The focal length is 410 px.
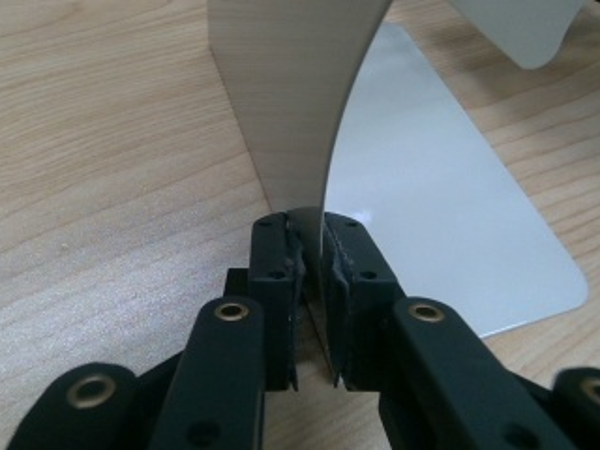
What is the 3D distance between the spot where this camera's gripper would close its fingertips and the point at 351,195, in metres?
0.031

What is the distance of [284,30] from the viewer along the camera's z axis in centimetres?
8.2

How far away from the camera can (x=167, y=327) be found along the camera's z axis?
0.334 ft

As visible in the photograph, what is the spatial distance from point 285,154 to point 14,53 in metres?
0.125

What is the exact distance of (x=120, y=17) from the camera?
163mm

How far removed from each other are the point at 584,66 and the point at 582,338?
136mm

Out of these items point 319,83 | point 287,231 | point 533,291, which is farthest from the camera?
point 533,291

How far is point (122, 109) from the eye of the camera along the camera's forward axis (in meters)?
0.137

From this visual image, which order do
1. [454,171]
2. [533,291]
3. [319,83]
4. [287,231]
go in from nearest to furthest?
[319,83]
[287,231]
[533,291]
[454,171]

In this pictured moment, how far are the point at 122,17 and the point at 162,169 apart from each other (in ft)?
0.275

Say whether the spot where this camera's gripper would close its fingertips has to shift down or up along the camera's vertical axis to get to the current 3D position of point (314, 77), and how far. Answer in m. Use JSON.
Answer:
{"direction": "up", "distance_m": 0.034}

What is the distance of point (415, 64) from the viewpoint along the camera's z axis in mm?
176

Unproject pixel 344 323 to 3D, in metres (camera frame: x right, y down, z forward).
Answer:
(0.008, 0.018, 0.077)

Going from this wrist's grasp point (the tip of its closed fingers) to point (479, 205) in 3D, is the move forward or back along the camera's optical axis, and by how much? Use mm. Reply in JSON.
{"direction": "forward", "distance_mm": 27}

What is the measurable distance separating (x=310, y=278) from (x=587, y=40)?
20.2 cm

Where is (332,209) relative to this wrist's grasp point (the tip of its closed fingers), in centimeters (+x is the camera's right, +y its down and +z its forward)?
(1.1, -1.3, 1.6)

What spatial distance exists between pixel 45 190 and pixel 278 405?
9.1cm

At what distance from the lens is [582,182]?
0.154 metres

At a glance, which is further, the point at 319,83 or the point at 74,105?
the point at 74,105

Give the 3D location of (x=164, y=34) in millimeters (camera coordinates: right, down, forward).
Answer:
(-56, -78, 162)

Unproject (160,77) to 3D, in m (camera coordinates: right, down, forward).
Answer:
(-0.052, -0.055, 0.148)

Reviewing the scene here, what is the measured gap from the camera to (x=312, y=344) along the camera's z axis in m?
0.096

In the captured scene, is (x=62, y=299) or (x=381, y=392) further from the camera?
(x=62, y=299)

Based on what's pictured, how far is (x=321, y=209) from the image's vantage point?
8.2 cm

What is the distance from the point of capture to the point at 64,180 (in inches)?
4.67

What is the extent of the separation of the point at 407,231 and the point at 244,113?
0.064 metres

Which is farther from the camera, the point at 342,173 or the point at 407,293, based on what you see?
the point at 342,173
